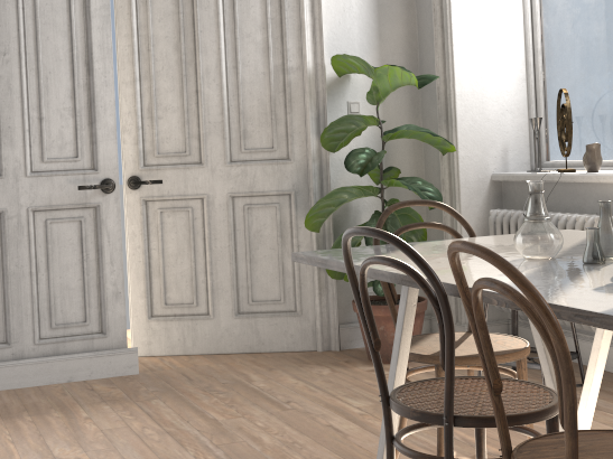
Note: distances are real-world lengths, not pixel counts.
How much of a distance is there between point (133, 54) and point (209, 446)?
249 cm

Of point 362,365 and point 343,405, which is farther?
point 362,365

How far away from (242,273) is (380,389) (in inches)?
116

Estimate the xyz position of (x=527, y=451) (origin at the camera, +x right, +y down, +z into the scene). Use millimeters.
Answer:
(467, 472, 2219)

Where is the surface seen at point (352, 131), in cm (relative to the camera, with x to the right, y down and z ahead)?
(25, -53, 538)

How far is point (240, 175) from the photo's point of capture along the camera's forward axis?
5538 mm

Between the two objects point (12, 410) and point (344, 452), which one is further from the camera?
point (12, 410)

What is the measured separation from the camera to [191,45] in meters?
5.50

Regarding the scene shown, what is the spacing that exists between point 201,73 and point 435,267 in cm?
302

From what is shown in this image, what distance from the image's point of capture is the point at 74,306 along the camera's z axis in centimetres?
509

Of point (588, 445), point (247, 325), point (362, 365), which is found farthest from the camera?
point (247, 325)

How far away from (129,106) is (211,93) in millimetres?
469

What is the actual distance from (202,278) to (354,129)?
1197mm

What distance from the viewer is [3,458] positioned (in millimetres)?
3770

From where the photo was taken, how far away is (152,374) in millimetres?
5155

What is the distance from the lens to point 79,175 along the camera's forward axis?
503 centimetres

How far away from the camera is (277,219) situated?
557 centimetres

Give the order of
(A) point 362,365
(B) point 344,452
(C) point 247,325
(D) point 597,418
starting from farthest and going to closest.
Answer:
(C) point 247,325
(A) point 362,365
(D) point 597,418
(B) point 344,452

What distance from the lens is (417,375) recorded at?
496cm

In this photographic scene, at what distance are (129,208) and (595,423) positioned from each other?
273cm

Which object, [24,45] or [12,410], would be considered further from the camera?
[24,45]

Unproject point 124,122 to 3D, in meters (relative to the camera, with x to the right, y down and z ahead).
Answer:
(-1.02, -0.60, 5.51)

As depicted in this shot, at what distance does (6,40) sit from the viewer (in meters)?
4.85
